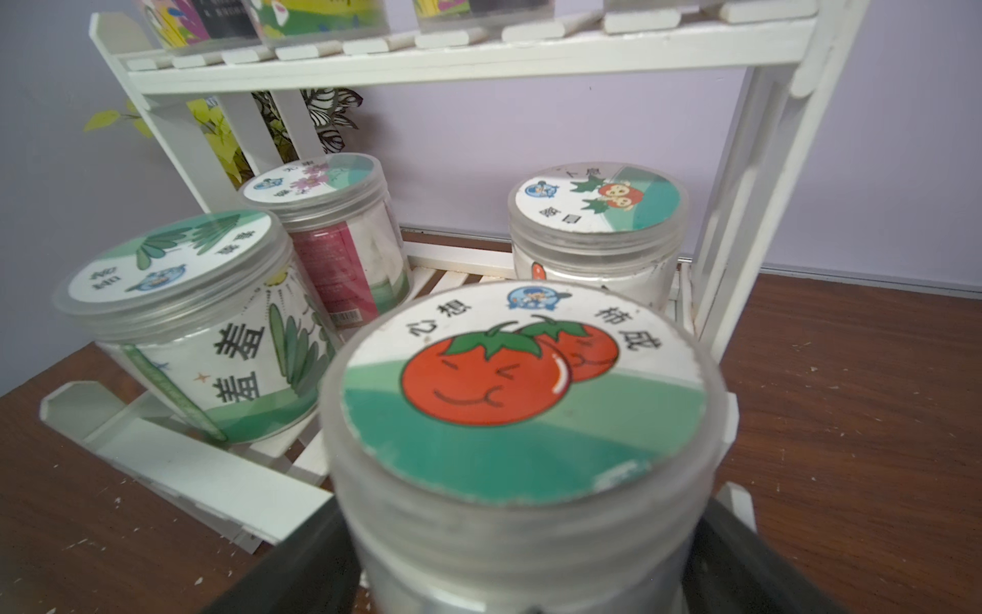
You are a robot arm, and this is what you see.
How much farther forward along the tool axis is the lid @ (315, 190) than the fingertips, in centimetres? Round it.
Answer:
Roughly 15cm ahead of the tips.
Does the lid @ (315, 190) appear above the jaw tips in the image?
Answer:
Yep.
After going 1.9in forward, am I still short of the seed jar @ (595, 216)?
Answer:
Yep.
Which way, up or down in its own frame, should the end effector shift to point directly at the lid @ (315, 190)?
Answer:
In the gripper's frame, pointing straight at the lid @ (315, 190) requires the gripper to move up.
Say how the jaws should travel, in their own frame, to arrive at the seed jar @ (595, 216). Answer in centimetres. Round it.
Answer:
Move the gripper 4cm to the right, 5cm up and 10cm forward.
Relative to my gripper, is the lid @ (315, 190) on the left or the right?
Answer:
My answer: left.
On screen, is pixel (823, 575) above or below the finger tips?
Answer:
In the picture, pixel (823, 575) is below the finger tips.
